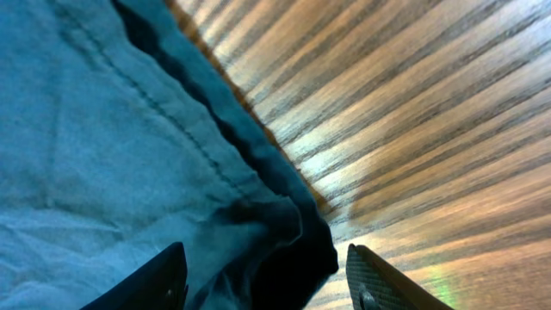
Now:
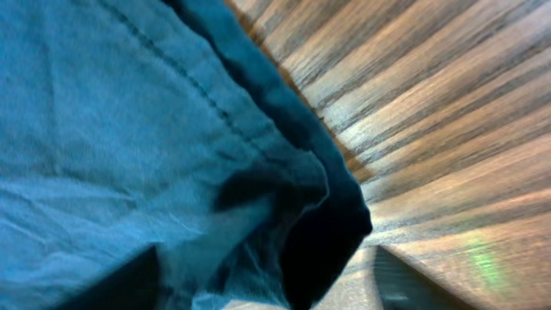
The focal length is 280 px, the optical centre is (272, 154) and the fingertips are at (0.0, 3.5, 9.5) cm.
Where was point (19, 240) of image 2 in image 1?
out of view
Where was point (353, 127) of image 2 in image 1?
[325, 179]
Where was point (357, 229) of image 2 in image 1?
[325, 268]
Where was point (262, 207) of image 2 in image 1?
[242, 242]
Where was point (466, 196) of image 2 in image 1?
[419, 238]
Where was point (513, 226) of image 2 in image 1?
[458, 263]
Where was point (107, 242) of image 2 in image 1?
[85, 271]
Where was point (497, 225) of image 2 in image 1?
[446, 262]
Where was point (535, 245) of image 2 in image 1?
[478, 280]
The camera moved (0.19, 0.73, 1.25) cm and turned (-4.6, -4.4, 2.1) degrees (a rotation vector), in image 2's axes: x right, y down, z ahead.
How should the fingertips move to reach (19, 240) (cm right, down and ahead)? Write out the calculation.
In image 1: out of view, so can't triangulate
Depth by eye ≈ 15.0 cm
Right of the camera ≈ -13.7 cm
Down from the camera ≈ 4.7 cm
Offset = (right, down, depth) - fingertips = (-13.7, 4.7, 15.0) - (0.0, 3.5, 9.5) = (-13.7, 1.2, 5.5) cm
Between the fingers? no
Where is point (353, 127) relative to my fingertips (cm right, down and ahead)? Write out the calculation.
In image 1: (325, 179)
Lens distortion: small
With the camera's turn undone = (325, 179) rotated by (4.6, 4.4, -2.1) degrees = (348, 154)
Parallax in y = 154 - 127 = 27 px
Pixels from centre = 154 - 154 = 0 px
Depth = (focal length · move down - pixels from centre · move ahead) / parallax = (280 · 0.73 - 0 · 1.25) / 27 = (204.4 - 0) / 27 = 204.4 / 27 = 7.6 cm
Right of the camera = (x - centre x) · depth / focal length = (353 - 272) · 7.6 / 280 = 2.2 cm
Down from the camera = (y - centre y) · depth / focal length = (127 - 154) · 7.6 / 280 = -0.7 cm
Offset = (right, down, depth) - fingertips = (2.2, -0.7, 7.6) - (0.0, 3.5, 9.5) = (2.2, -4.2, -1.9) cm
Between the fingers? no
